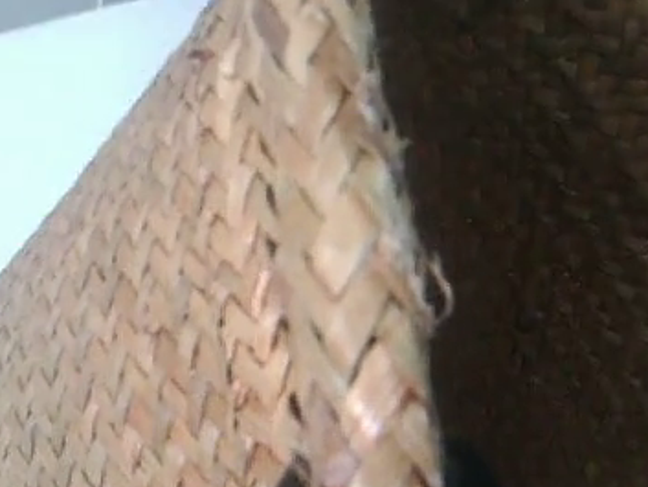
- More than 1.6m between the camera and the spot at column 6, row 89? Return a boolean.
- False
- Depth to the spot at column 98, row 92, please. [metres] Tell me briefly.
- Depth: 0.768m.
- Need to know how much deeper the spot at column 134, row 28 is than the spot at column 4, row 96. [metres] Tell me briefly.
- Looks like 0.138m.
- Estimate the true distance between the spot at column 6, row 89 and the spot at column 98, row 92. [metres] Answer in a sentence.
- That's roughly 0.070m.
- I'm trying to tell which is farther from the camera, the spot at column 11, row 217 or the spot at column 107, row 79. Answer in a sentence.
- The spot at column 107, row 79 is the farther one.
